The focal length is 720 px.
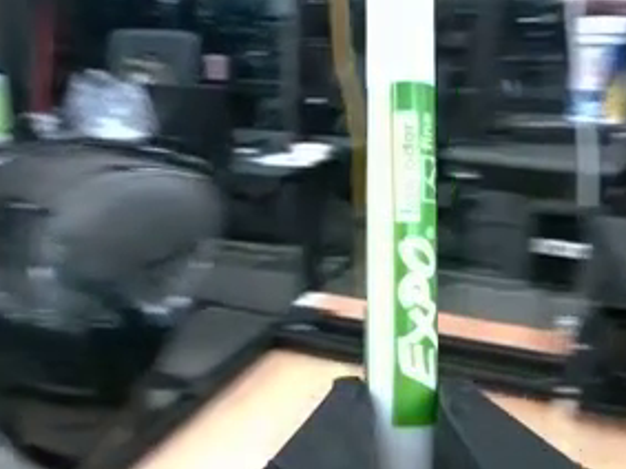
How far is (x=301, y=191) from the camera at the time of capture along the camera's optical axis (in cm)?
227.3

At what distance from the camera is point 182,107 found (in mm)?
2251

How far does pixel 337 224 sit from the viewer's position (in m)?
2.446

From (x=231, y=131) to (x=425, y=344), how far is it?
2104 mm

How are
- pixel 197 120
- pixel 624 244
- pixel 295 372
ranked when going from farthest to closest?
1. pixel 197 120
2. pixel 295 372
3. pixel 624 244

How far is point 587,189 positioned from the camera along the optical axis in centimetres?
108.6

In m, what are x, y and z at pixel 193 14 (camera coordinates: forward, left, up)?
(3.667, 0.588, 1.084)

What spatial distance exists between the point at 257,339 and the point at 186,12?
10.532 ft

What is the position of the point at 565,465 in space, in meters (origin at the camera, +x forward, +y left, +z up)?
(0.073, -0.027, -0.024)

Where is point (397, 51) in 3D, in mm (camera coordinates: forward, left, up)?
(107, -12, 27)

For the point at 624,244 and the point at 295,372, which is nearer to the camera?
the point at 624,244

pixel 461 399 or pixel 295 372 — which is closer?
pixel 461 399

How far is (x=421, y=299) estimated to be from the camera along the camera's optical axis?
0.334 ft

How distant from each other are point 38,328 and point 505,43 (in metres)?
1.132

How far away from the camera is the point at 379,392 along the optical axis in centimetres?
9.9

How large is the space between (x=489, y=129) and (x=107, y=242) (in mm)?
1060

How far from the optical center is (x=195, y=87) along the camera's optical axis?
224.1cm

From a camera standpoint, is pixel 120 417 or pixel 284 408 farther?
pixel 284 408

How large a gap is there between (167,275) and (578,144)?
1092mm

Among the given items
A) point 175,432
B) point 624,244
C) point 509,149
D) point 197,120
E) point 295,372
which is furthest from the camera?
point 197,120

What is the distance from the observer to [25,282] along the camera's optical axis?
236mm

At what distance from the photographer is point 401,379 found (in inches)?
3.89

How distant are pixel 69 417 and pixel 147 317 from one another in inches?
1.64
